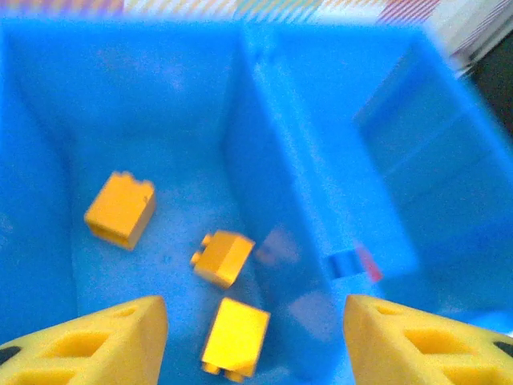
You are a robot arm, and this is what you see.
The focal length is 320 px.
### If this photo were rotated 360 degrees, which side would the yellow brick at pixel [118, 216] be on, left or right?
left

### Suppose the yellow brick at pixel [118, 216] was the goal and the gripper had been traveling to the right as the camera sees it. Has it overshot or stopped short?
overshot

